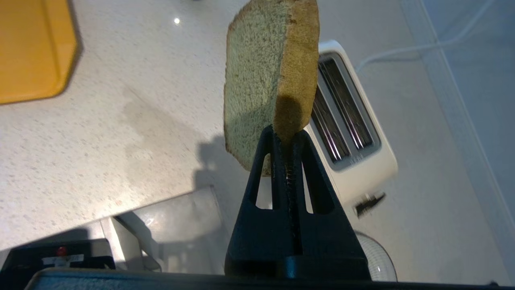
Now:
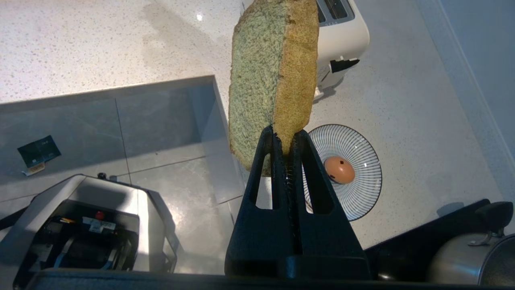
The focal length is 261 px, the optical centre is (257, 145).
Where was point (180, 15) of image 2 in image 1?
[170, 112]
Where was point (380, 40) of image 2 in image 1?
[389, 113]
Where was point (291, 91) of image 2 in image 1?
moved
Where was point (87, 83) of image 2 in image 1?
[58, 220]
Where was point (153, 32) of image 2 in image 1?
[137, 139]
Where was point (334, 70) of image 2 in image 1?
[359, 214]
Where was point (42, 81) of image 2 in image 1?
out of view
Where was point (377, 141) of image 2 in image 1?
[389, 236]
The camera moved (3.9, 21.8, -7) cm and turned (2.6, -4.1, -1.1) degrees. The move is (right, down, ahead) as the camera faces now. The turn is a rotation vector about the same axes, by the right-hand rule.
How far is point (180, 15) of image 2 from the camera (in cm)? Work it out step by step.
Match in image 1: (170, 112)
Lens distortion: small
With the camera's turn undone = (170, 112) rotated by (-2.6, 4.1, 1.1) degrees = (191, 123)
Disparity in y = 123 - 15 = 108 px
Pixels from centre = 123 - 145 = -22 px
Depth = (focal length · move down - pixels from centre · move ahead) / disparity = (261 · 21.8 - (-22) · (-7)) / 108 = (5689.8 - 154) / 108 = 5535.8 / 108 = 51.3 cm
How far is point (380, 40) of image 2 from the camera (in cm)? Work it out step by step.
Match in image 1: (389, 113)
Lens distortion: small
With the camera's turn undone = (389, 113) rotated by (-2.6, 4.1, 1.1) degrees = (413, 127)
Disparity in y = 127 - 40 = 87 px
Pixels from centre = 127 - 145 = -18 px
Depth = (focal length · move down - pixels from centre · move ahead) / disparity = (261 · 21.8 - (-18) · (-7)) / 87 = (5689.8 - 126) / 87 = 5563.8 / 87 = 64.0 cm
